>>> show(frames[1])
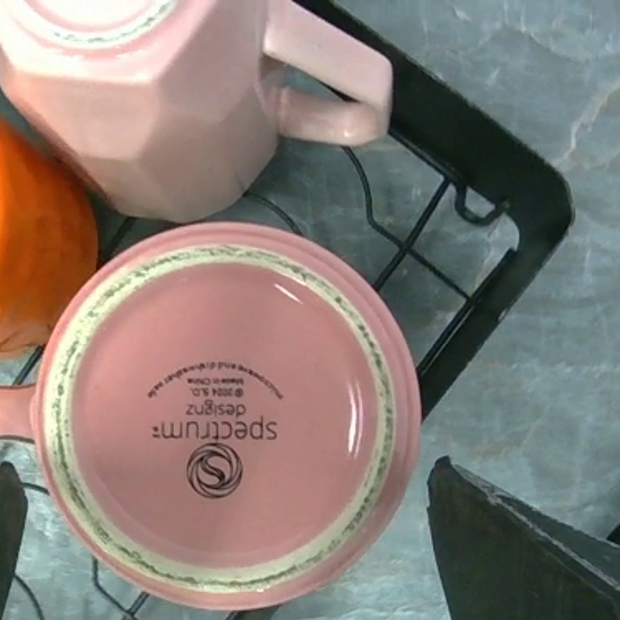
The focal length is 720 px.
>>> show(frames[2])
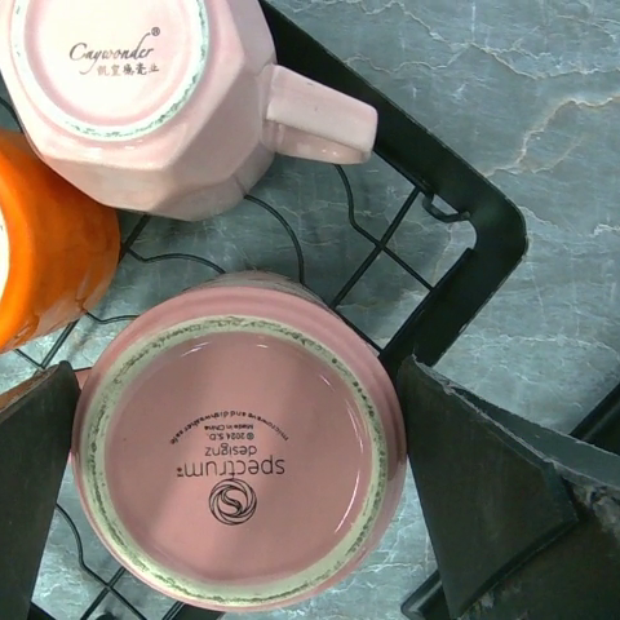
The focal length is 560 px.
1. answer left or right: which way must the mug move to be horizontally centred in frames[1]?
Right
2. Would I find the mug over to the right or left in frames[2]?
Left
